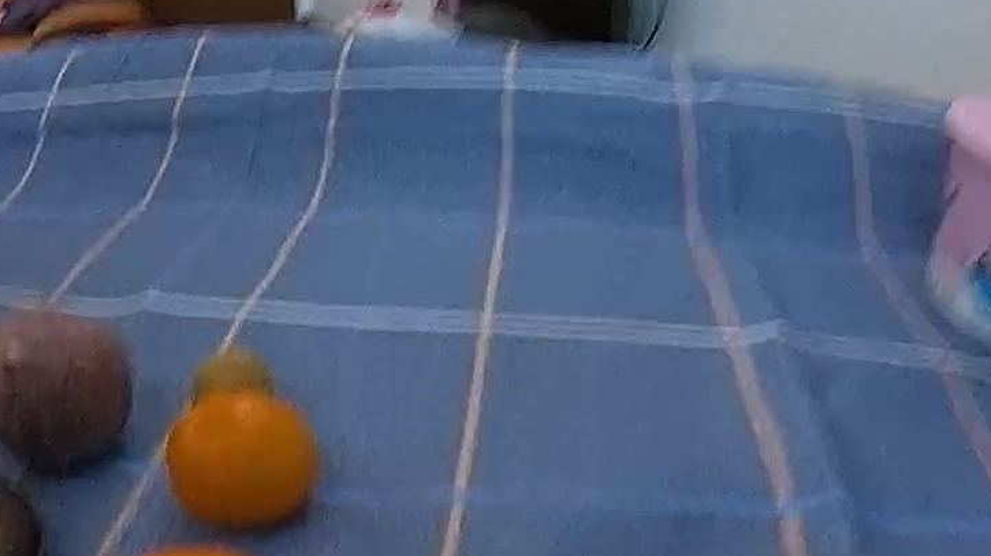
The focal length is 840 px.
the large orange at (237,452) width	3.9 centimetres.
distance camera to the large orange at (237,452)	20.1 centimetres.
